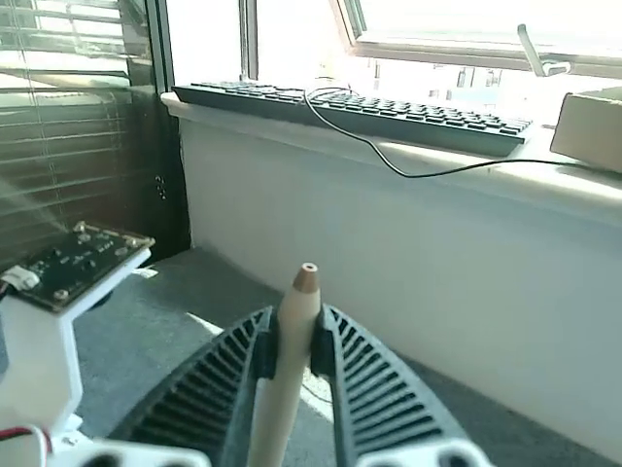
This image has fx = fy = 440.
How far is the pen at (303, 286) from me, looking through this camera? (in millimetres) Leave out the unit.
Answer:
127
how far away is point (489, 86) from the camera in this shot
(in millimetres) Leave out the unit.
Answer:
791
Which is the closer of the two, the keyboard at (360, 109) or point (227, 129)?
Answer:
keyboard at (360, 109)
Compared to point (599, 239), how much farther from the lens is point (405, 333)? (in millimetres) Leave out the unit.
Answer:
178
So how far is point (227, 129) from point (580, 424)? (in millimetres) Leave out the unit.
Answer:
553
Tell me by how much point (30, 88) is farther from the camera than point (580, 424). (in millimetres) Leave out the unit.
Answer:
127
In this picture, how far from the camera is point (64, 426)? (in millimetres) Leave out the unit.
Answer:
141
